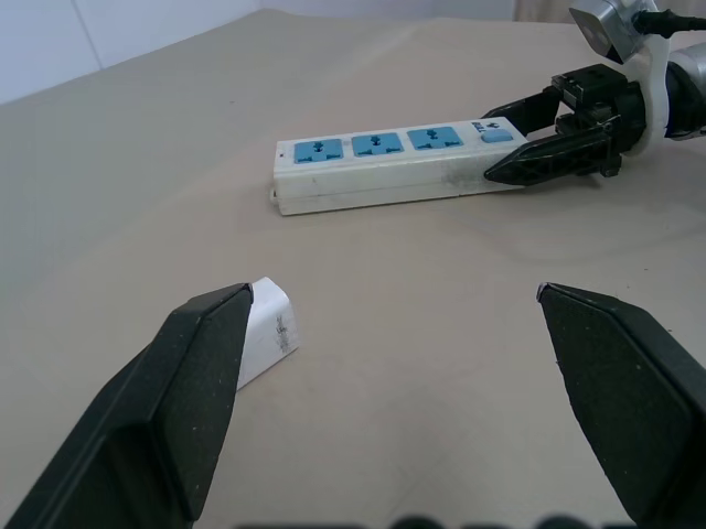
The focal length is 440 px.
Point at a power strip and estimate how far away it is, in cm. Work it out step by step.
Position in the image: (439, 160)
Endpoints: (274, 179), (509, 153)
Size in the image = √((509 − 274)² + (179 − 153)²) = 236 px
Physical size ≈ 15.4 cm
Depth = focal length × physical size ÷ size in the image = 440 × 15.4 ÷ 236 = 28.7 cm
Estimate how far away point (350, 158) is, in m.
0.290
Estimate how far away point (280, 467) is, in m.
0.163
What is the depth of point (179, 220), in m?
0.298
